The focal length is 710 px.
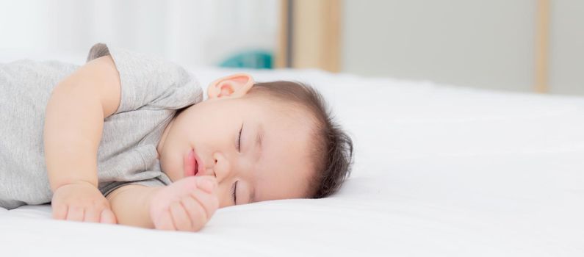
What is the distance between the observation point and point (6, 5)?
2.96m

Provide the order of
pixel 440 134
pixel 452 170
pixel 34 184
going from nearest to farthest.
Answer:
pixel 34 184
pixel 452 170
pixel 440 134

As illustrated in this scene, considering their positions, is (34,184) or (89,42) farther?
(89,42)

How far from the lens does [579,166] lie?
1.20 m

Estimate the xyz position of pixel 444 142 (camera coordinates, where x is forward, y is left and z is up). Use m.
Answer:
(1.38, -0.30, -0.03)

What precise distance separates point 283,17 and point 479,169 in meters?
2.70

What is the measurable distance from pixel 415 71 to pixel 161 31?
49.4 inches

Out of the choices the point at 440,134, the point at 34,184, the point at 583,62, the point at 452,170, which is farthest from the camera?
the point at 583,62

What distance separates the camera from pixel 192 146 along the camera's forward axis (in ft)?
3.46

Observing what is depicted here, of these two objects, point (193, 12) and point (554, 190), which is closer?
point (554, 190)

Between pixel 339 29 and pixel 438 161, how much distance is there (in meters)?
2.59

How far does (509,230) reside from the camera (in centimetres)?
83

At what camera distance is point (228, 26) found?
3.61 m

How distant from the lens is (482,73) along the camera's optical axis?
335 centimetres

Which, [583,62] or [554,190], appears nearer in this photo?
[554,190]

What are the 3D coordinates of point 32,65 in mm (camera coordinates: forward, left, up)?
(1191, 434, 105)

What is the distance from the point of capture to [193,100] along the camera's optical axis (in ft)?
3.84

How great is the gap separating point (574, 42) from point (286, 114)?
2.39 meters

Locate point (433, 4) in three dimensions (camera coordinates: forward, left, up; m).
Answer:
(3.45, -0.68, 0.60)

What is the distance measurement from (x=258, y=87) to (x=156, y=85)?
0.17 metres

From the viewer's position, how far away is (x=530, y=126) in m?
1.48

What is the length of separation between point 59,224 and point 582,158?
0.92 m

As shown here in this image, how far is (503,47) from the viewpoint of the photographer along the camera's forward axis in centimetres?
330
